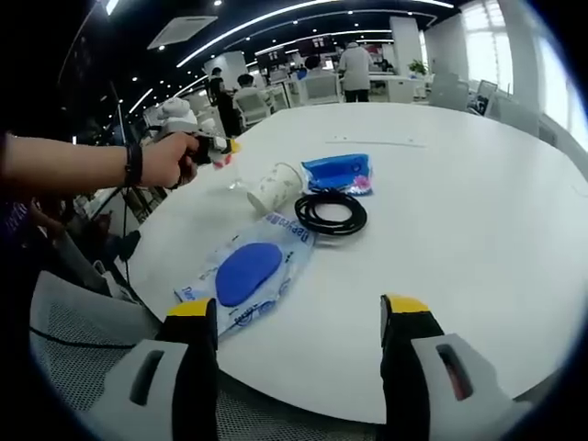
Is it wrong to say that the blue packet near (338, 172) sits left of the blue disc from the camera's point of view?
Answer: yes
Counting pixel rows from the top of the image, which of the tipped paper cup or the blue disc has the lower row index?
Answer: the tipped paper cup
If the blue disc slid steadily rightward across the picture while the blue packet near (338, 172) stayed put, would their side-to-side gap shrink at first?
Answer: yes
If this photo were flipped upside down, would the blue disc appear above the tipped paper cup?
Answer: yes
